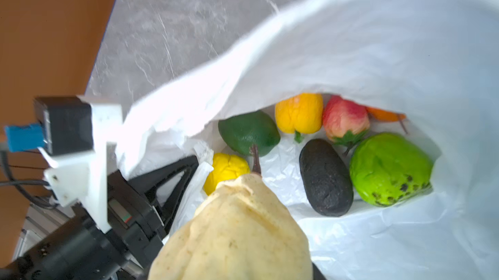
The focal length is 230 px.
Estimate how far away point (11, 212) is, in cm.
52.7
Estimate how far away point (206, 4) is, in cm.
44.8
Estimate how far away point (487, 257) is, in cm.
23.3
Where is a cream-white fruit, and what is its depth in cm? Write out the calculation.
Location: (229, 257)
Edges: (152, 263), (312, 263)
Size in the image = 312 - 152 = 160 px
Physical size: about 6.2 cm
Depth = focal length * physical size / size in the image = 230 * 6.2 / 160 = 8.9 cm
